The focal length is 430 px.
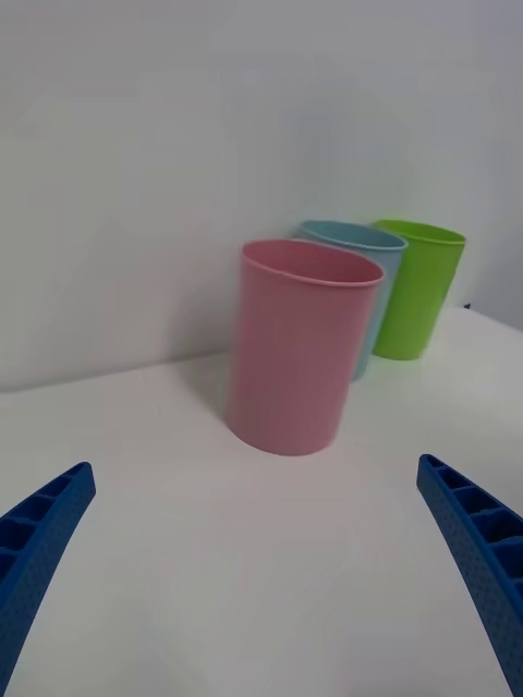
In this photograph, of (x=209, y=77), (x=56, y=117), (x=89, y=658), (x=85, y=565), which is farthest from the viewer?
(x=209, y=77)

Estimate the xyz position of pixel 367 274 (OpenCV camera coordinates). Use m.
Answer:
(0.127, -0.089, 0.503)

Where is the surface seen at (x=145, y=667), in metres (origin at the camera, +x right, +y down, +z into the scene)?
(-0.081, 0.224, 0.300)

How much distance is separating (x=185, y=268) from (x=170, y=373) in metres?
0.16

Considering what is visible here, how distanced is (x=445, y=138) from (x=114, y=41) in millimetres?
597

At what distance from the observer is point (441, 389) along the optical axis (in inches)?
27.68

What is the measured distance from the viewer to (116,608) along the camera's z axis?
1.091 ft

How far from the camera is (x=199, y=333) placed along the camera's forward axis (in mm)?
681

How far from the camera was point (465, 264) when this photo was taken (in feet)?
3.30

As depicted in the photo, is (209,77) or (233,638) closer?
(233,638)

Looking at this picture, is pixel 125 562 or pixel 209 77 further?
pixel 209 77

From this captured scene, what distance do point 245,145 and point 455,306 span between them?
730mm

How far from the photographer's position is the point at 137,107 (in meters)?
0.49

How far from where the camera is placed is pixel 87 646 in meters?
0.31

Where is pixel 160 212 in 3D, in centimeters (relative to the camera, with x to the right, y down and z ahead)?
(-13.1, -18.2, 56.3)

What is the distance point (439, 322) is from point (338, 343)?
24.88 inches

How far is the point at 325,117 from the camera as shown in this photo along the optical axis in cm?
62.9

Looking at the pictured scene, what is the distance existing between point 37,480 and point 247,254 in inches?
12.99

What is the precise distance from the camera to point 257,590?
35.8 cm

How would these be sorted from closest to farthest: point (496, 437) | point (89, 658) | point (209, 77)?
point (89, 658)
point (209, 77)
point (496, 437)

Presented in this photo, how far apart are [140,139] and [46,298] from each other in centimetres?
22.6

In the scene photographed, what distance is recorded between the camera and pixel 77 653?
30.1 centimetres

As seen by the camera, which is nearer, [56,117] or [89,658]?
[89,658]
